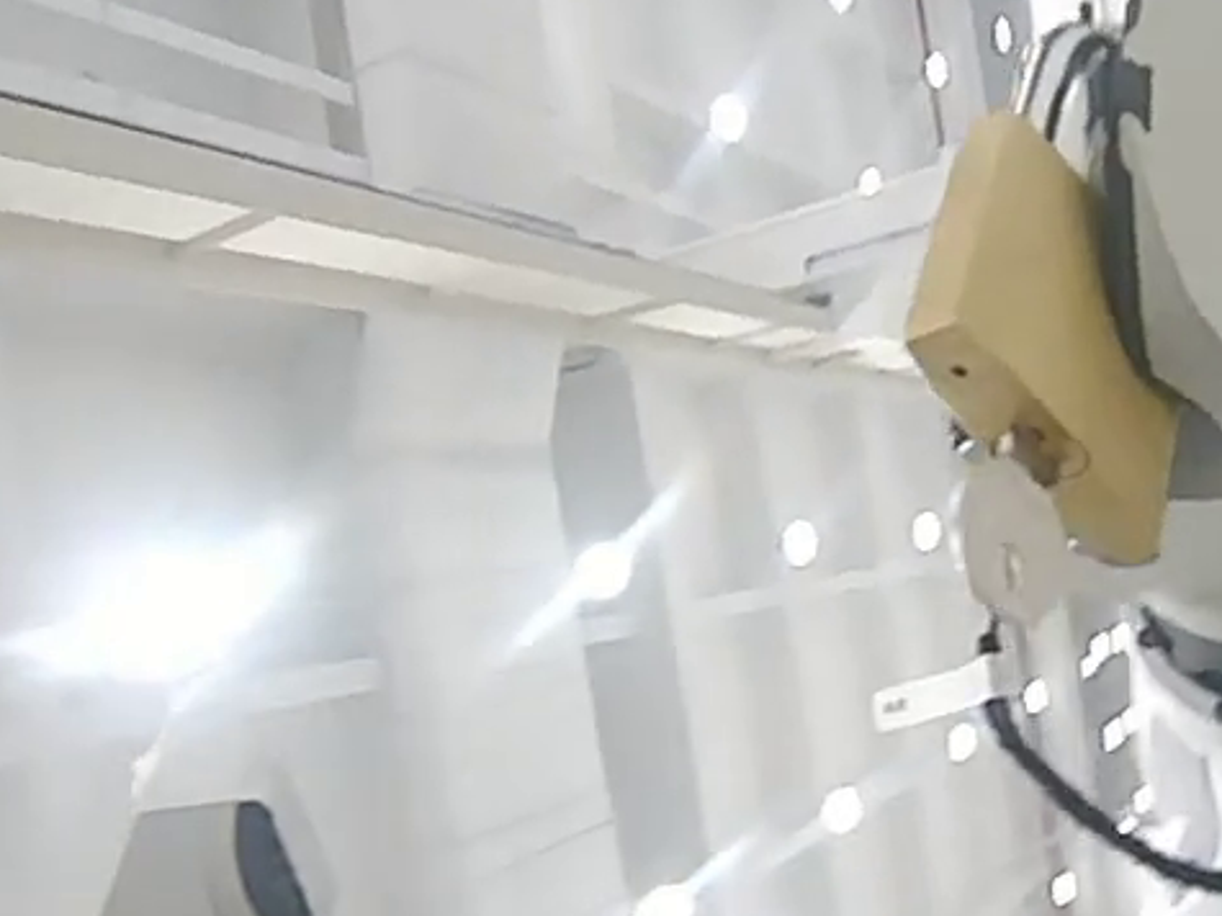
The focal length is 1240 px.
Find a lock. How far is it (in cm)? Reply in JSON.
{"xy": [1043, 333], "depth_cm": 14.2}
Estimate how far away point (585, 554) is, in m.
4.65
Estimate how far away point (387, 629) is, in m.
3.83
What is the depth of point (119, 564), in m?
3.21
